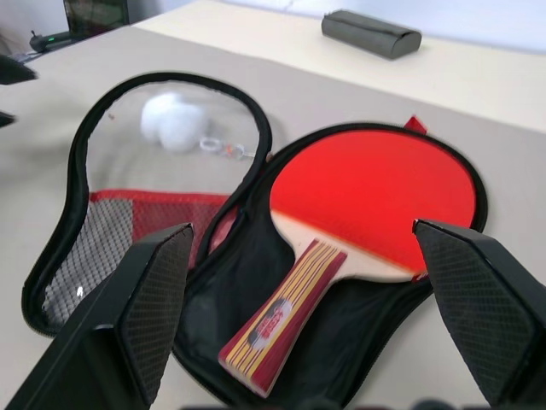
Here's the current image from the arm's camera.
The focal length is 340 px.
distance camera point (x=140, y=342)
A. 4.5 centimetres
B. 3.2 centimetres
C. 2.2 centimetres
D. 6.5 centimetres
D
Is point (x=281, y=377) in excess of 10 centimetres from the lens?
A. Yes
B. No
A
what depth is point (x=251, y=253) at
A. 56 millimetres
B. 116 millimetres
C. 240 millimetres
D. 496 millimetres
C
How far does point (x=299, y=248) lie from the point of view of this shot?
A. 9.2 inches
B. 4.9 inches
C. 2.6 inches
A
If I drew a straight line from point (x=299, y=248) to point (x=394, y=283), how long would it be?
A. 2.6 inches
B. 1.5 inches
A
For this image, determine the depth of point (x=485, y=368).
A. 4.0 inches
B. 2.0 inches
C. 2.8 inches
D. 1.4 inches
C
